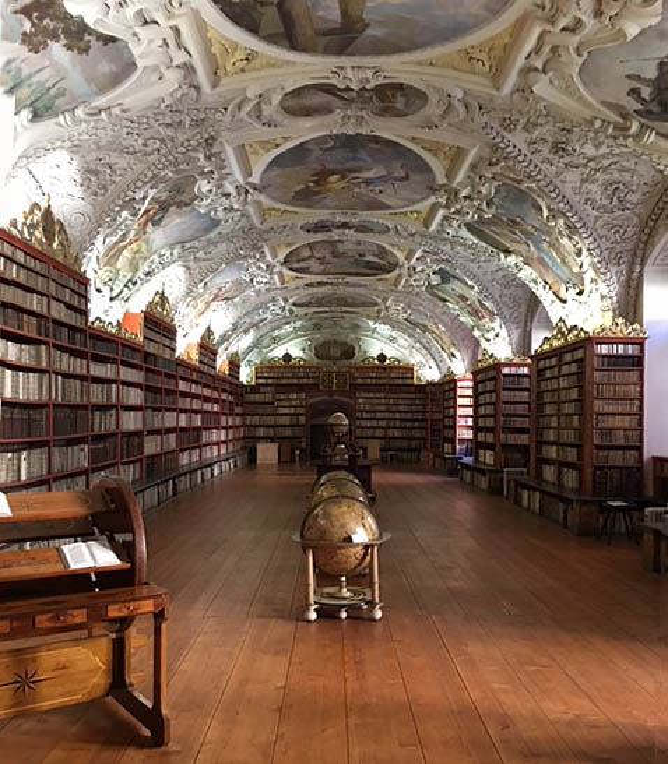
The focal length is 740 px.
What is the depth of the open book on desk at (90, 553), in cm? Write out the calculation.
Endpoints: (61, 557), (115, 553)
Physical size ≈ 33.6 cm
Apparent size = sqrt((115 - 61)^2 + (557 - 553)^2) = 54 px
Depth = focal length * physical size / apparent size = 740 * 33.6 / 54 = 460.4 cm
